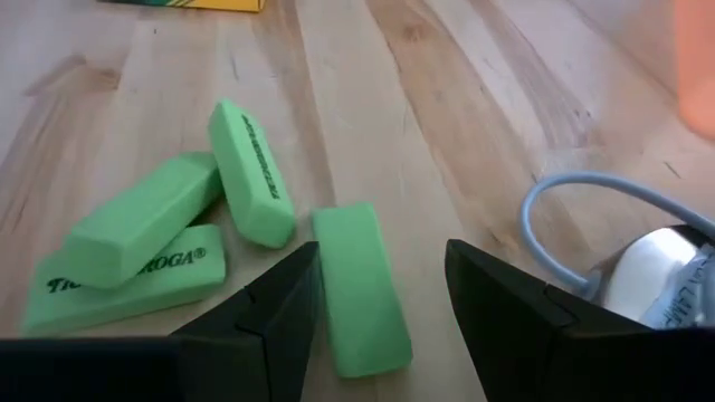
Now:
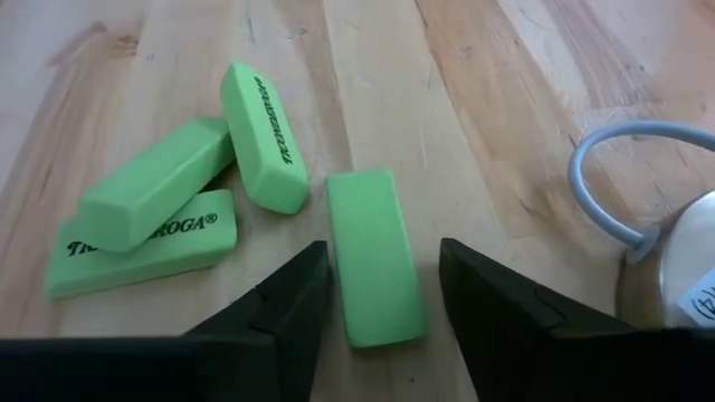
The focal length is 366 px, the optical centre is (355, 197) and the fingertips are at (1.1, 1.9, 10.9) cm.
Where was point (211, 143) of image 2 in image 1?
[200, 178]
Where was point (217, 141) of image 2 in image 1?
[205, 176]
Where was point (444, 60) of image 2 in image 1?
[417, 103]
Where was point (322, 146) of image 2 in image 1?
[306, 183]
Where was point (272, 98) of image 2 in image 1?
[258, 136]
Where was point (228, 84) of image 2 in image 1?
[216, 120]
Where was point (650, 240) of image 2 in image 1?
[594, 283]
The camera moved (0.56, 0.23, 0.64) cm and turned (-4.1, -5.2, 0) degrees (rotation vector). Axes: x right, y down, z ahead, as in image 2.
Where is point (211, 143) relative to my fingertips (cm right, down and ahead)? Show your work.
Match in image 1: (200, 178)
Lens distortion: small
Corrected for the turn = (200, 178) rotated by (4.1, 5.2, 0) degrees = (237, 153)
Shift in x = 237 - 211 = 26 px
Pixels from centre = 237 - 355 = -118 px
Depth = (focal length * move right - pixels from centre * move ahead) / shift = (366 * 0.56 - (-118) * 0.64) / 26 = (204.96 - (-75.52)) / 26 = 280.48 / 26 = 10.8 cm
Right of the camera = (x - centre x) * depth / focal length = (211 - 355) * 10.8 / 366 = -4.2 cm
Down from the camera = (y - centre y) * depth / focal length = (143 - 197) * 10.8 / 366 = -1.6 cm
From the fingertips = (right, down, depth) - fingertips = (-4.2, -1.6, 10.8) - (1.1, 1.9, 10.9) = (-5.3, -3.5, -0.1) cm
Would the fingertips close on that exact spot? no
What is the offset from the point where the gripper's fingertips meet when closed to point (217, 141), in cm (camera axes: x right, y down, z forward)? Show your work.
Match in image 1: (205, 176)
Lens distortion: small
Corrected for the turn = (205, 176) rotated by (4.1, 5.2, 0) degrees = (242, 151)
Shift in x = 242 - 217 = 25 px
Pixels from centre = 242 - 355 = -113 px
Depth = (focal length * move right - pixels from centre * move ahead) / shift = (366 * 0.56 - (-113) * 0.64) / 25 = (204.96 - (-72.32)) / 25 = 277.28 / 25 = 11.1 cm
Right of the camera = (x - centre x) * depth / focal length = (217 - 355) * 11.1 / 366 = -4.2 cm
Down from the camera = (y - centre y) * depth / focal length = (141 - 197) * 11.1 / 366 = -1.7 cm
From the fingertips = (right, down, depth) - fingertips = (-4.2, -1.7, 11.1) - (1.1, 1.9, 10.9) = (-5.3, -3.6, 0.2) cm
Would the fingertips close on that exact spot? no
